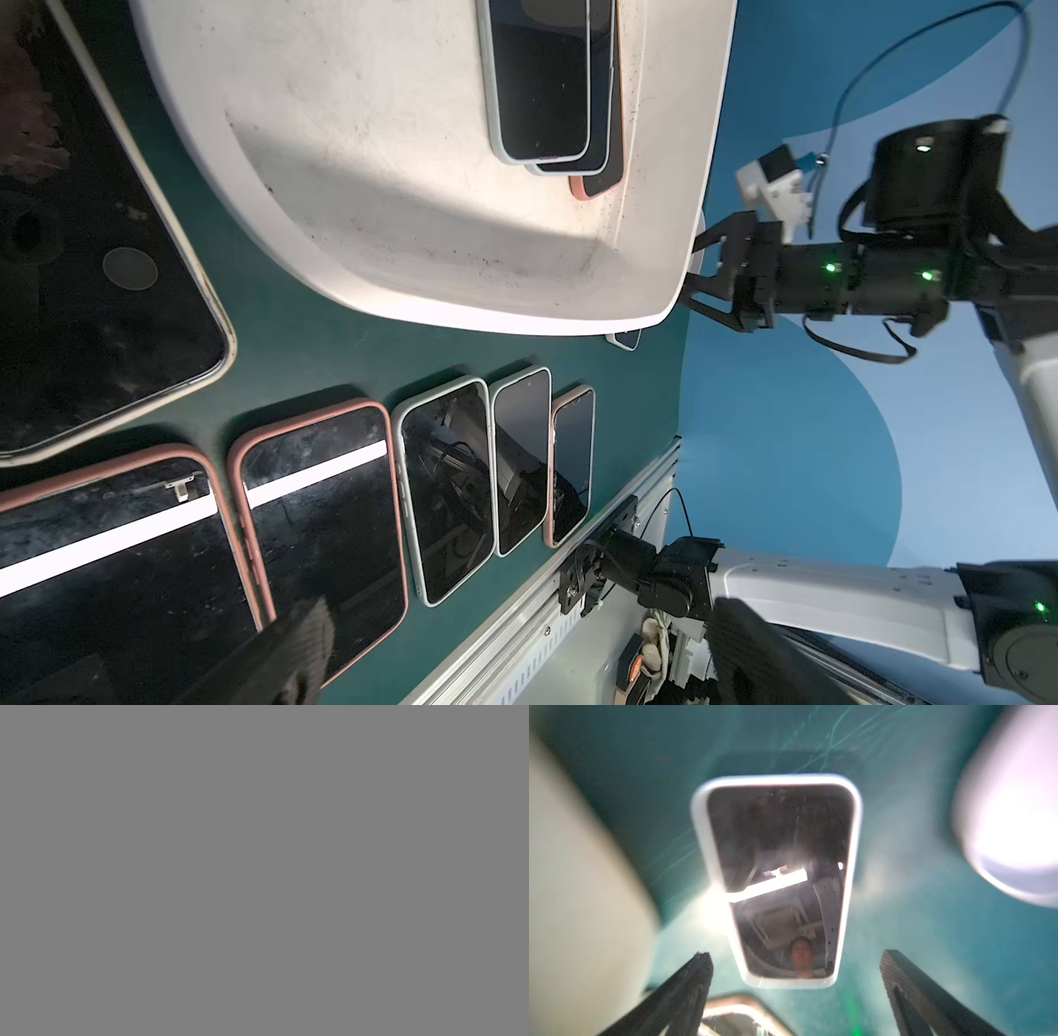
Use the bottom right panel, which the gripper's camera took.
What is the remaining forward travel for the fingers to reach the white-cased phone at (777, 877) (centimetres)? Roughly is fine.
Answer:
4
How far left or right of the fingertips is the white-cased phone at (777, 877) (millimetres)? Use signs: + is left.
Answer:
10
